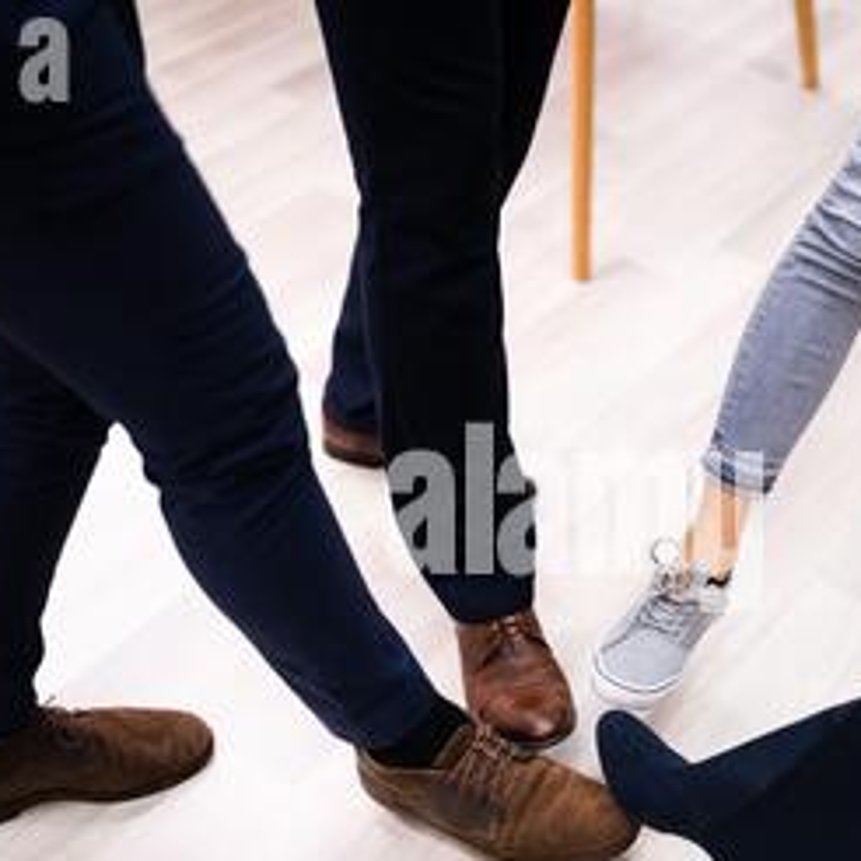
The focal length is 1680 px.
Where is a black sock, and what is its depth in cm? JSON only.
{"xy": [425, 736], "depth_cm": 154.4}
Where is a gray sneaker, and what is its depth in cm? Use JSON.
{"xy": [656, 635], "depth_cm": 176.5}
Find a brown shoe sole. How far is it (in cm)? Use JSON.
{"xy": [54, 796], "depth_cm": 162.2}
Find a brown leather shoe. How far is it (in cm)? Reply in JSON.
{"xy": [57, 764], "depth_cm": 158.5}
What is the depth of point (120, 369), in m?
1.16
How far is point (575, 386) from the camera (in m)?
2.17
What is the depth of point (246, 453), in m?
1.23
